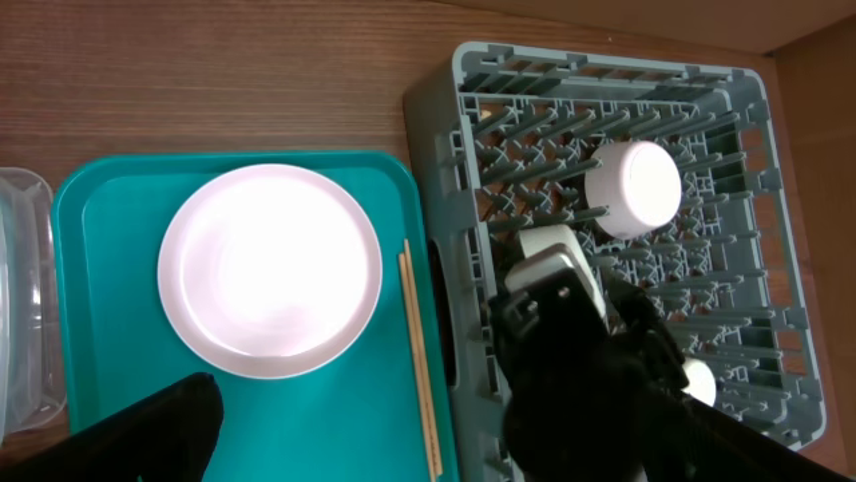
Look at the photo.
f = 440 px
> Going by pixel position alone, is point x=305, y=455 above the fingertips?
no
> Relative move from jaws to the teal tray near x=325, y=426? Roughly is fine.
4in to the left, 10in down and 8in forward
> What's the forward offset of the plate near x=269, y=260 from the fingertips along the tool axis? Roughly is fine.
roughly 11in
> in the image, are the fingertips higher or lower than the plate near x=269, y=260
lower
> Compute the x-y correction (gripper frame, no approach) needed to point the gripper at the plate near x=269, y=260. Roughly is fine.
6in to the left and 5in down
